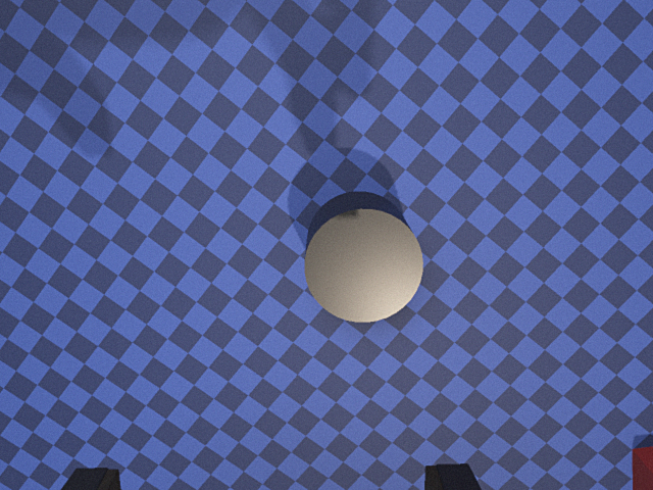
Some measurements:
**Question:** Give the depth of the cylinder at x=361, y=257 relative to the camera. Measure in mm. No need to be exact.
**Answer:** 214 millimetres

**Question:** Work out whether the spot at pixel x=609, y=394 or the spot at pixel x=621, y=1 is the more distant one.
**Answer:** the spot at pixel x=609, y=394

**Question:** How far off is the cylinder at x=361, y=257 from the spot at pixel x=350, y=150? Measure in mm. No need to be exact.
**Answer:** 50 millimetres

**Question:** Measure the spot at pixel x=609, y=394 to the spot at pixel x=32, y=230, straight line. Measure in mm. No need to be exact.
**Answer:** 263 millimetres

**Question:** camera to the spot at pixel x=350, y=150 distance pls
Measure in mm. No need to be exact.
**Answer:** 240 millimetres

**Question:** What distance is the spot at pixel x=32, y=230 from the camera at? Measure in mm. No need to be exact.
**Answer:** 248 millimetres

